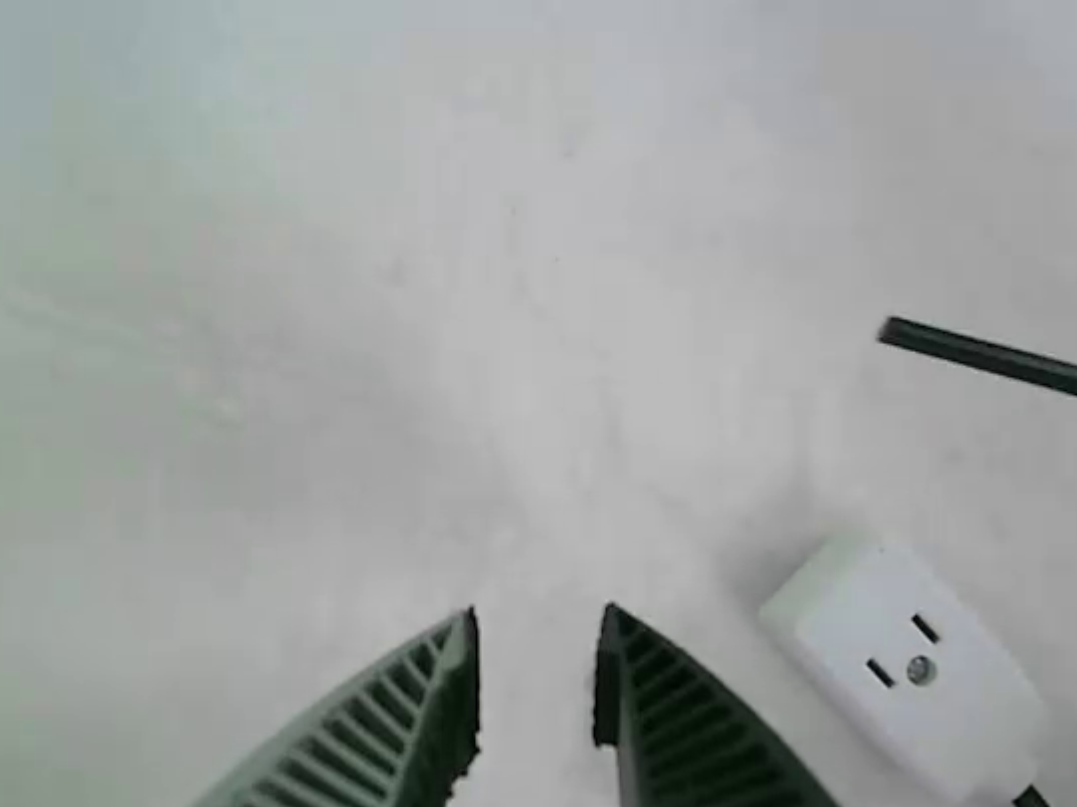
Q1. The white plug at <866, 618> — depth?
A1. 6.2 in

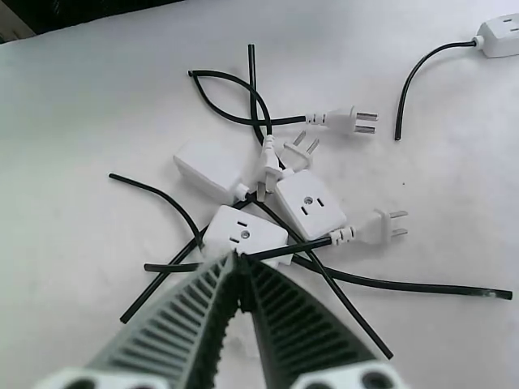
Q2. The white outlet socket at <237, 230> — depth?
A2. 8.5 in

